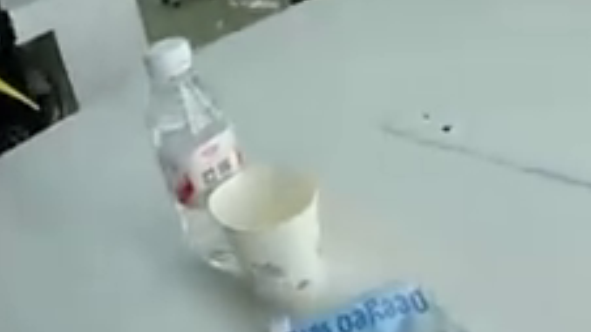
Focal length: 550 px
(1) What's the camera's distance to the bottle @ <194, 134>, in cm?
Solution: That's 36.5cm.
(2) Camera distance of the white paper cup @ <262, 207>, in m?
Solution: Depth: 0.372m.
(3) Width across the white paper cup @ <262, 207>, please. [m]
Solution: Close to 0.062m.
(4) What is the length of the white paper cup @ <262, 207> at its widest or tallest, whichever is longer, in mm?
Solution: My estimate is 95mm.
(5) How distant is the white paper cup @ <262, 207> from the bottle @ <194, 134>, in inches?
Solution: I'd say 2.7in.
